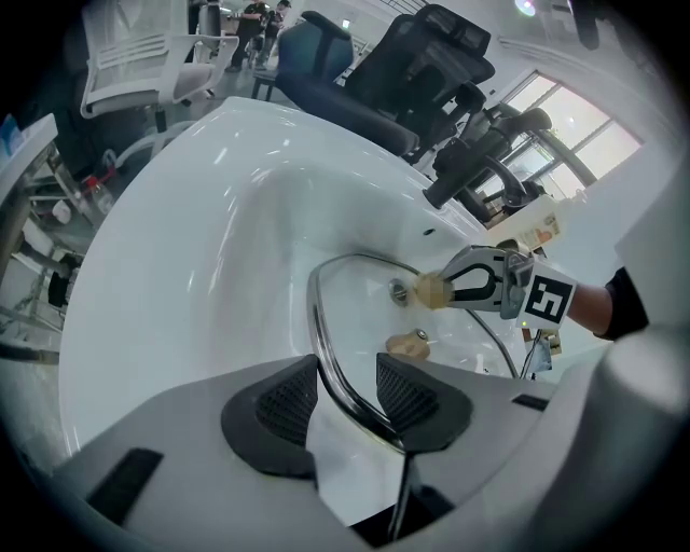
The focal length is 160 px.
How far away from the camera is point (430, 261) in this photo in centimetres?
31.1

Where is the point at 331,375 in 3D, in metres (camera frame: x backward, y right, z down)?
(-0.086, -0.008, 0.059)

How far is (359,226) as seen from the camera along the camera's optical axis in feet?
0.74

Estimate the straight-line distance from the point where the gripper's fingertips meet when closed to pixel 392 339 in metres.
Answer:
0.11

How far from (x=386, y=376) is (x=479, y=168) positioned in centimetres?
28.6

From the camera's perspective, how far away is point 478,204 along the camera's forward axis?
0.88 m

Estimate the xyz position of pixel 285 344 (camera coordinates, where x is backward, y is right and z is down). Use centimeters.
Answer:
(-16.1, -6.5, 7.5)

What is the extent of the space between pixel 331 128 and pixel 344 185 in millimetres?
105

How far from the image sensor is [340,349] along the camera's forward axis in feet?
0.63

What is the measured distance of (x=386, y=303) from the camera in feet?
0.86

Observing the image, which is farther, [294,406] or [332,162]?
[332,162]

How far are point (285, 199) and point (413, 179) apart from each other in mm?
215

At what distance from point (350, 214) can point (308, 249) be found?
0.08 meters

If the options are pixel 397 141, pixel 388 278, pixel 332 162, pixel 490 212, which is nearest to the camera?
pixel 332 162

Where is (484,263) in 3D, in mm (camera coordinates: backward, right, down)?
(-189, 196, -16)

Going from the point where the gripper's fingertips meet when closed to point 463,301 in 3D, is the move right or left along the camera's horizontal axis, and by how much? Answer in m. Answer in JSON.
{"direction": "right", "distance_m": 0.176}

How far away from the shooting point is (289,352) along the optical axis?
15.9 cm

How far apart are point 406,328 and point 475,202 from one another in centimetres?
113.5

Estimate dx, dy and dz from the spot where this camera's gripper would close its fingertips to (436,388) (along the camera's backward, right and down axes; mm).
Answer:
(59, 27, -9)

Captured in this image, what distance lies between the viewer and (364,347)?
0.685ft

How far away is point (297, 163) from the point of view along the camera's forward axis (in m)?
0.15

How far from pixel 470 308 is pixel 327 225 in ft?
0.83

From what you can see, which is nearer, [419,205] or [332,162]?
[332,162]

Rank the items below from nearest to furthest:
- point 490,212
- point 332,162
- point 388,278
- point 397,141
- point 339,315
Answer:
1. point 332,162
2. point 339,315
3. point 388,278
4. point 397,141
5. point 490,212

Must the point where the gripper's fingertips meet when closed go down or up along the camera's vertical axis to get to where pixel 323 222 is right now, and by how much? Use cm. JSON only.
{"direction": "up", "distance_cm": 12.3}

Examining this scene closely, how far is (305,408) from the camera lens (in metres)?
0.08

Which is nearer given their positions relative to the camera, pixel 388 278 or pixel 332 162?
pixel 332 162
